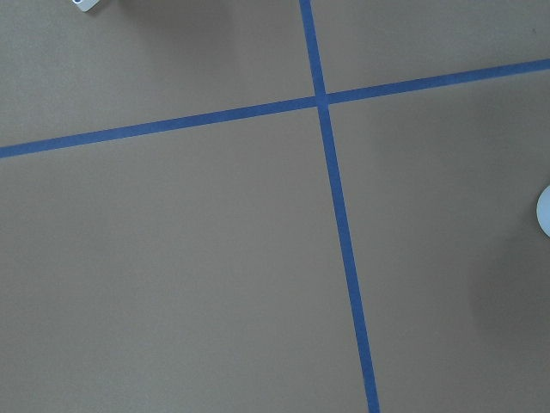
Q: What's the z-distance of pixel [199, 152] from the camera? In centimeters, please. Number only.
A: 36.9
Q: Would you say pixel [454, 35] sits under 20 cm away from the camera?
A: no
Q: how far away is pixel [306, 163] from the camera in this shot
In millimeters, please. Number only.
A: 367
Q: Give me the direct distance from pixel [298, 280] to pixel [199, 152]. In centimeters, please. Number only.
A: 14.9
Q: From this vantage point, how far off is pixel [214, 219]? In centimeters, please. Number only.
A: 36.7
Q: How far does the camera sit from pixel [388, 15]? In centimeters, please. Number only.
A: 37.1
